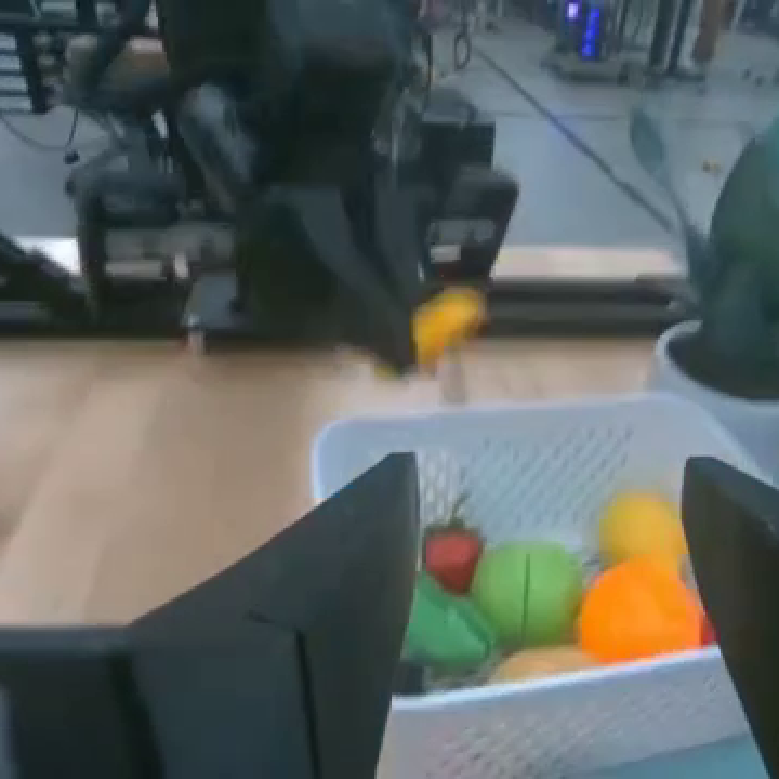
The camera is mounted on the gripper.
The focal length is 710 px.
The left/right displacement of the yellow lemon at pixel [639, 529] relative to the tool tip is 69 mm to the right.
To bring the fingertips to the orange at pixel [639, 613], the gripper must move 58 mm to the right, 139 mm down and 147 mm forward.
Right now, the strawberry at pixel [451, 552] is 233 mm from the gripper tips.
The yellow lemon at pixel [639, 529] lies ahead of the gripper tips, along the gripper axis, by 204 mm.
In the wrist camera frame, the gripper points at the yellow lemon at pixel [639, 529] by going down.
